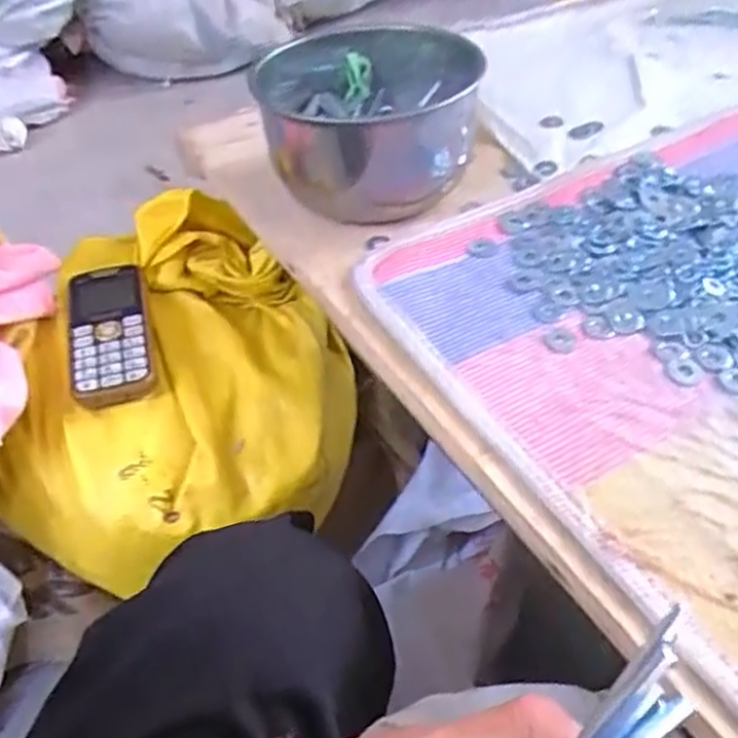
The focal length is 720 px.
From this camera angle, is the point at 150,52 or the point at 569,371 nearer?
the point at 569,371

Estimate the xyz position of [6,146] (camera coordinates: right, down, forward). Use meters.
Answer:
(-0.774, -0.475, 1.545)

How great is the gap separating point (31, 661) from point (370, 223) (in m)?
0.42

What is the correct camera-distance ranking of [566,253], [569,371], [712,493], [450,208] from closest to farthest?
[712,493] → [569,371] → [566,253] → [450,208]

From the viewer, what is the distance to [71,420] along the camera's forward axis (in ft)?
1.60

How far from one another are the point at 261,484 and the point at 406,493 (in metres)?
0.14

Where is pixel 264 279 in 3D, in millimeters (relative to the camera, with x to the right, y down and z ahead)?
(-84, -73, 586)

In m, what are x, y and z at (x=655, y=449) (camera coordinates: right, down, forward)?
(0.145, 0.041, 0.367)

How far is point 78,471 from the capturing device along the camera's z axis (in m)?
0.47

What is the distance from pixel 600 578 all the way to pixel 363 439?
12.35 inches

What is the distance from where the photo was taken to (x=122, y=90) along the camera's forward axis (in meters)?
1.65

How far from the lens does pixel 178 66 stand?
73.51 inches

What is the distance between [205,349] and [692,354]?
0.33 m

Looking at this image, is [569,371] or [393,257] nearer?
[569,371]

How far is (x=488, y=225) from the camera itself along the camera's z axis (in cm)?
52.6

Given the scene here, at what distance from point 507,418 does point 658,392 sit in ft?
0.29

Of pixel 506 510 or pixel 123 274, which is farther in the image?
pixel 123 274

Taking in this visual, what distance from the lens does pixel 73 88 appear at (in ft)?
5.06

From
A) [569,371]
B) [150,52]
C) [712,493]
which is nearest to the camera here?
[712,493]

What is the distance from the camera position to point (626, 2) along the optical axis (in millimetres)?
861

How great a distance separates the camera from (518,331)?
0.44m

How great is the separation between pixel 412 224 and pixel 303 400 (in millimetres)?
151

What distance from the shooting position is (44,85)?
1574mm
